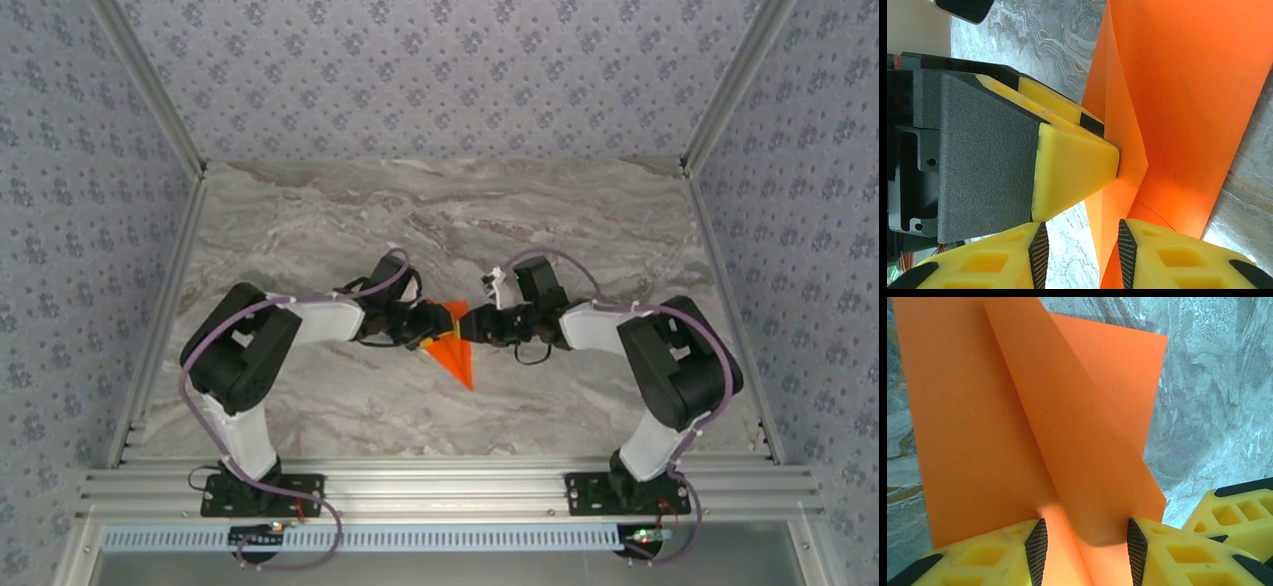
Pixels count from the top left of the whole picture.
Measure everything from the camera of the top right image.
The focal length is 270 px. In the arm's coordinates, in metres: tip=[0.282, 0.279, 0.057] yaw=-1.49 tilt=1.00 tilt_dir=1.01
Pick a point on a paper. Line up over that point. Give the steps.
Paper: at (1188, 71)
Spot straight below the gripper: (1159, 213)
Gap right in the image: about 0.019 m
Gap up in the image: about 0.061 m
Image right, in the arm's axes = (cos(yaw), sin(yaw)) = (cos(-1.49), sin(-1.49)) = (0.081, -0.997)
Image up, in the arm's axes = (-sin(yaw), cos(yaw)) = (0.997, 0.081)
Move = gap right * image right + gap up * image up = 0.019 * (0.081, -0.997) + 0.061 * (0.997, 0.081) = (0.062, -0.014) m
New position = tip + move = (0.282, 0.279) + (0.062, -0.014) = (0.344, 0.265) m
Distance to move = sqrt(0.062^2 + (-0.014)^2) = 0.064 m
Lined up before the move (within 0.02 m)? 0.064 >= 0.02, so no
